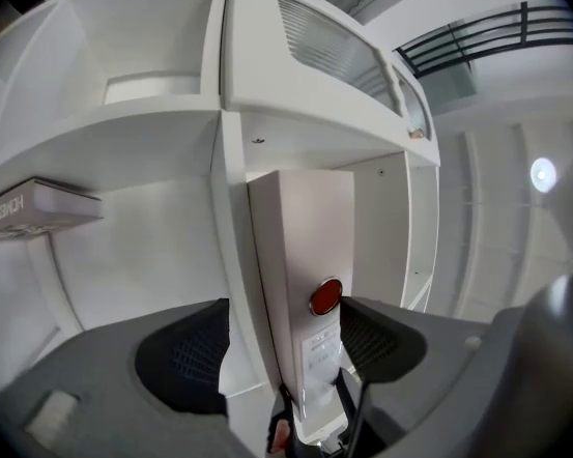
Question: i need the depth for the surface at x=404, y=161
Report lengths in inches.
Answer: Close to 9.7 inches.

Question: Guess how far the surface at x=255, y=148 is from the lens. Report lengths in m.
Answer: Its depth is about 0.200 meters.

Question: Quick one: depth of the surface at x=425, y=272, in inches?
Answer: It's 18.8 inches away.

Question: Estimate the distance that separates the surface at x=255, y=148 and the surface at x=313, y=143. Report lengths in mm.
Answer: I'd say 82 millimeters.

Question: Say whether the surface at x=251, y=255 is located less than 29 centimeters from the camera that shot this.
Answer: Yes.

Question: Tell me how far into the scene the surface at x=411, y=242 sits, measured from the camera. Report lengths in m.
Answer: About 0.521 meters from the camera.

